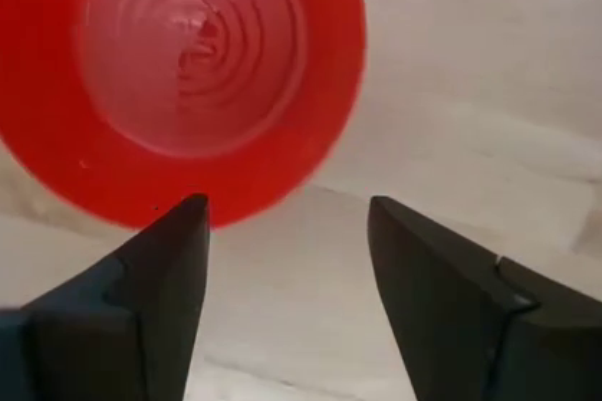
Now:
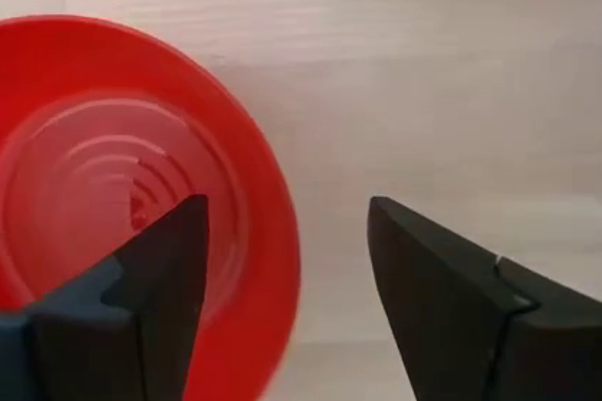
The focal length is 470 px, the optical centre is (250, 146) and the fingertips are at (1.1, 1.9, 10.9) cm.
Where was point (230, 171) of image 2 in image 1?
[300, 27]
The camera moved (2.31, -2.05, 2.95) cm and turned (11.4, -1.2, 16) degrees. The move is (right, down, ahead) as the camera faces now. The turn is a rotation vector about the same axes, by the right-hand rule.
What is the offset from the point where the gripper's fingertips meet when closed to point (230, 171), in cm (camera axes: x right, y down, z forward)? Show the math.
In image 1: (300, 27)
Lens distortion: small
With the camera's turn undone = (300, 27) rotated by (-11.4, 1.2, -16) degrees = (287, 112)
Disparity in y = 112 − 171 = -59 px
Pixels from centre = 112 − 146 = -34 px
Depth = (focal length × move down − pixels from centre × move ahead) / disparity = (470 × (-2.05) − (-34) × 2.95) / (-59) = (-963.5 − (-100.3)) / (-59) = -863.2 / (-59) = 14.6 cm
Right of the camera = (x − centre x) × depth / focal length = (230 − 250) × 14.6 / 470 = -0.6 cm
Down from the camera = (y − centre y) × depth / focal length = (171 − 146) × 14.6 / 470 = 0.8 cm
From the fingertips = (right, down, depth) − fingertips = (-0.6, 0.8, 14.6) − (1.1, 1.9, 10.9) = (-1.7, -1.1, 3.7) cm
Is that point where the fingertips would close? no
